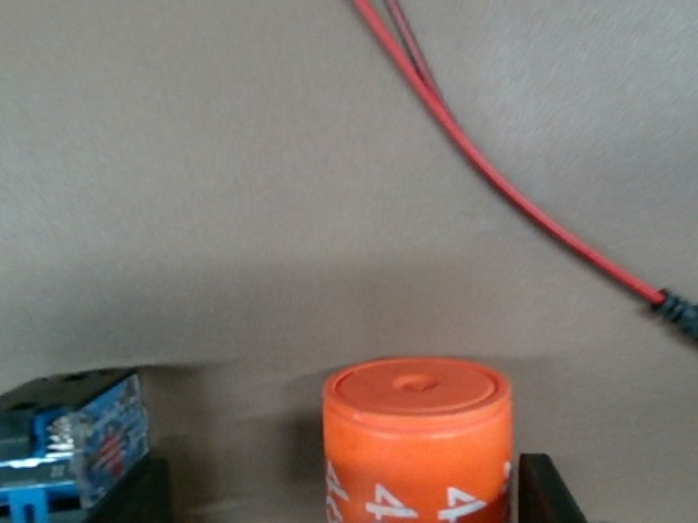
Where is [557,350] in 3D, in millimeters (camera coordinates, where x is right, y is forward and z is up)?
(59, 164, -25)

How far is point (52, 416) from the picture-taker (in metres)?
0.143

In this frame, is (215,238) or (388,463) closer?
(388,463)

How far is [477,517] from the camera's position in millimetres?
128

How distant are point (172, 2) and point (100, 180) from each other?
52 mm

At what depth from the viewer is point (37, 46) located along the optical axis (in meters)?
0.163

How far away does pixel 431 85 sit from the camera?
15.7cm

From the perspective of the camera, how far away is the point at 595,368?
16.4 centimetres

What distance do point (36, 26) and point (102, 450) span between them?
0.369ft

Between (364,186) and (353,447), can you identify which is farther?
(364,186)

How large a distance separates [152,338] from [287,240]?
4.7 centimetres

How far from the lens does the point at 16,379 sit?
0.175 metres

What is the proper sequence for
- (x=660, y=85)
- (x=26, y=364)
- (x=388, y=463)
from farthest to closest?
1. (x=26, y=364)
2. (x=660, y=85)
3. (x=388, y=463)

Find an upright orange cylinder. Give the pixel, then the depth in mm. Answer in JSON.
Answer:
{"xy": [419, 486], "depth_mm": 123}

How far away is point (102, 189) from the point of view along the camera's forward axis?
6.55 inches

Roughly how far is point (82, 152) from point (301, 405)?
92 millimetres

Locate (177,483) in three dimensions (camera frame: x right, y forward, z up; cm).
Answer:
(-4.9, 17.6, -6.4)

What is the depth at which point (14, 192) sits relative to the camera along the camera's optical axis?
16.8 centimetres
